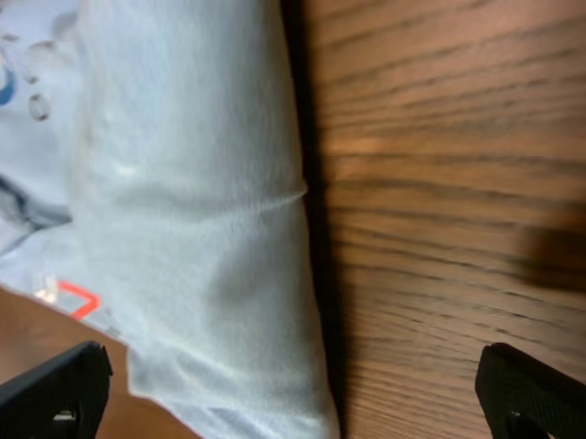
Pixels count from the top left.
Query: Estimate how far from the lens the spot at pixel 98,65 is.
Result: It's about 12.2cm away.
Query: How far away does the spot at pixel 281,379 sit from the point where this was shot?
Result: About 14.7cm.
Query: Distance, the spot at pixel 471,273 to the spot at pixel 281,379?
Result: roughly 7.8cm
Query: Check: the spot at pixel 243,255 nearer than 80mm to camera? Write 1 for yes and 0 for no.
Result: 0
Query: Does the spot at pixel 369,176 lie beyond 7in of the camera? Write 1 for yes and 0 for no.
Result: 0
